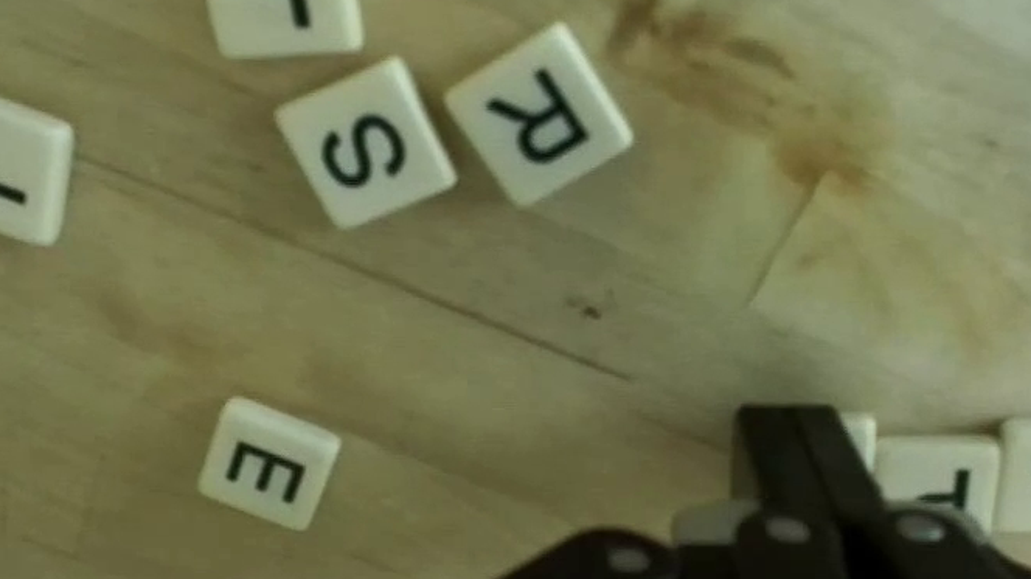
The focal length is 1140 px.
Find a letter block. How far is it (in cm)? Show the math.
Position in the image: (274, 452)
Edge pixels: (211, 442), (324, 485)
Size in the image = sqrt((324 - 211)**2 + (485 - 442)**2) = 121 px
Actual size ~ 1.9 cm
Depth = focal length * actual size / size in the image = 1140 * 1.9 / 121 = 17.9 cm
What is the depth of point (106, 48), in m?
0.153
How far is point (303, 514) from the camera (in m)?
0.184
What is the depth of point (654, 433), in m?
0.176
